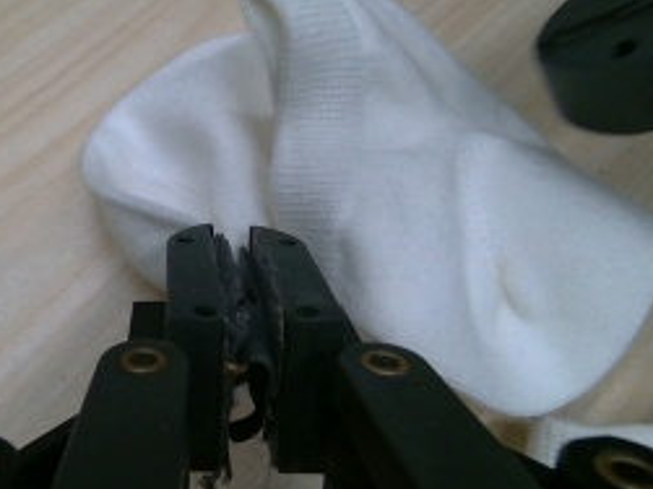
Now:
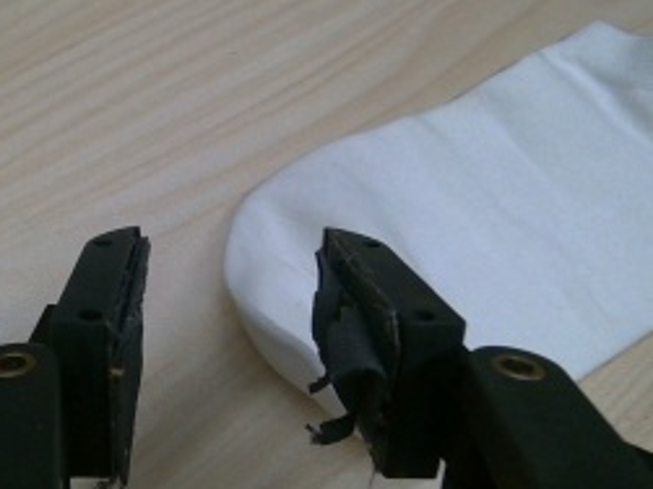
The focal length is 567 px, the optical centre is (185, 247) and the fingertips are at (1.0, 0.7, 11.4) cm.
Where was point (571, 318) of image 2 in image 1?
[378, 316]
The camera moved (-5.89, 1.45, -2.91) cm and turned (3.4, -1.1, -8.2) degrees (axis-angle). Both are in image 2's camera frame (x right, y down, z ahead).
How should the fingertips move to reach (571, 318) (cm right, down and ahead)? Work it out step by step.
In image 1: (378, 316)
Lens distortion: small
With the camera's turn undone = (378, 316) rotated by (-3.4, 1.1, 8.2) degrees = (378, 379)
Shift in x = 378 - 571 = -193 px
Pixels from centre = 378 - 185 = 193 px
Depth = (focal length * move right - pixels from centre * move ahead) / shift = (567 * (-5.89) - 193 * (-2.91)) / (-193) = (-3339.63 - (-561.63)) / (-193) = -2778 / (-193) = 14.4 cm
Right of the camera = (x - centre x) * depth / focal length = (571 - 185) * 14.4 / 567 = 9.8 cm
Down from the camera = (y - centre y) * depth / focal length = (318 - 247) * 14.4 / 567 = 1.8 cm
Offset = (right, down, depth) - fingertips = (9.8, 1.8, 14.4) - (1.0, 0.7, 11.4) = (8.8, 1.1, 3.0) cm
Between the fingers? no
